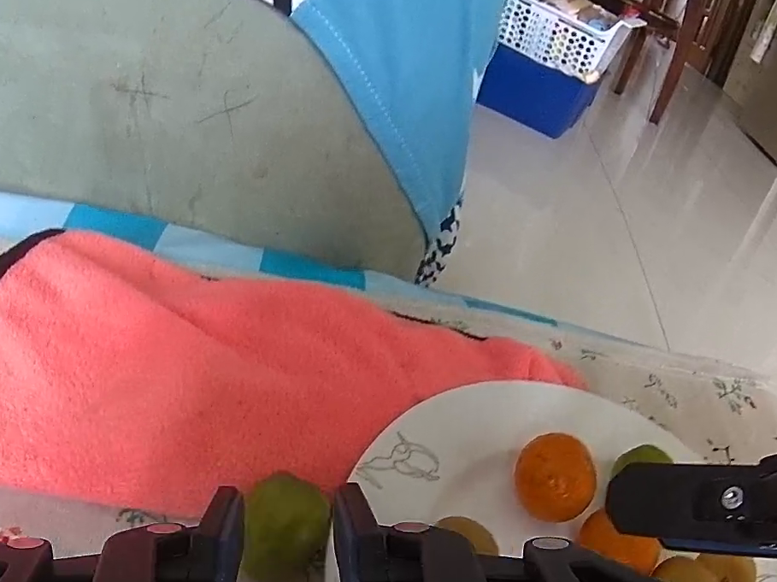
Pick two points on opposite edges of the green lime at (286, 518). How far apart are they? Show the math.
True span ≈ 3.4 cm
Endpoints: (284, 579), (288, 473)
Apparent span = √((288 - 284)² + (579 - 473)²) = 106 px
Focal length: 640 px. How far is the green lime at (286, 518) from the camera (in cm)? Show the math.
Depth = focal length × true span / apparent span = 640 × 3.4 / 106 = 20.5 cm
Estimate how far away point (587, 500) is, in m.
0.214
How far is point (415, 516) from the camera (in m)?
0.208
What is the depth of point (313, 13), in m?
0.263
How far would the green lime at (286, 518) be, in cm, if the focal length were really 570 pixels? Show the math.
Depth = focal length × true span / apparent span = 570 × 3.4 / 106 = 18.3 cm
